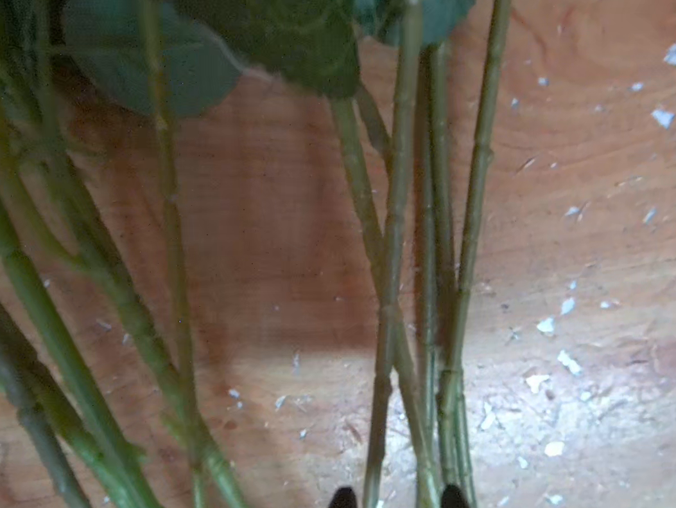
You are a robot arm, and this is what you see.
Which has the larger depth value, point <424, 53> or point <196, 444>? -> point <196, 444>
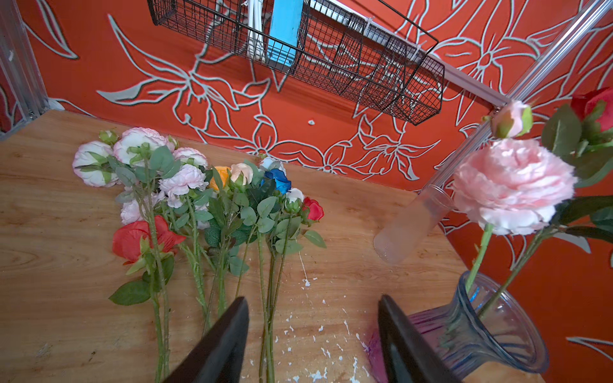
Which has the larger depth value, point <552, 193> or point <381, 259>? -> point <381, 259>
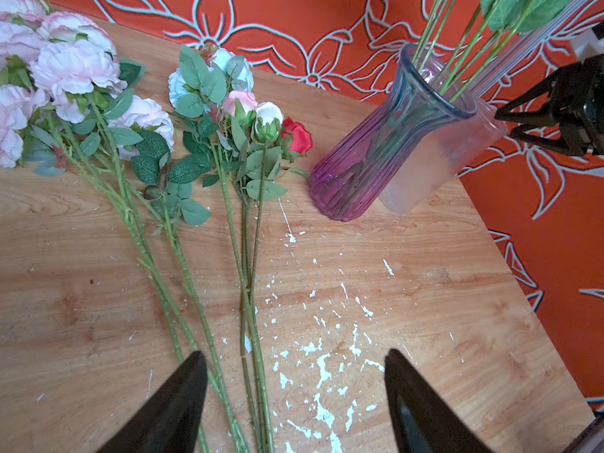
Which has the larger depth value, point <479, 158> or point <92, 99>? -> point <479, 158>
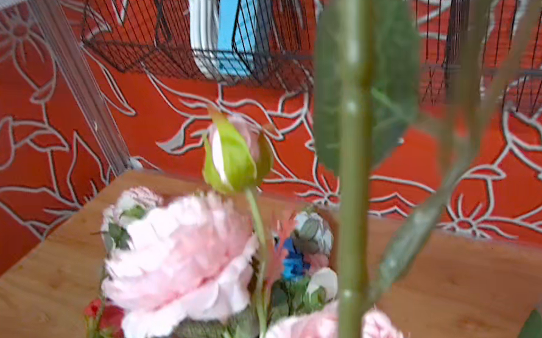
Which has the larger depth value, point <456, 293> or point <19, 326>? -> point <19, 326>
